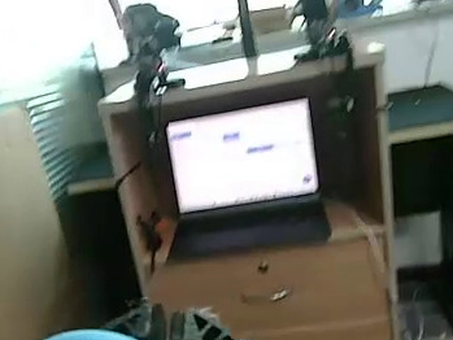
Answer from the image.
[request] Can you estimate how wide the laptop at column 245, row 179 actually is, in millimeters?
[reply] 313
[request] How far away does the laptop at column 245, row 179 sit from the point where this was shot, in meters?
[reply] 1.31
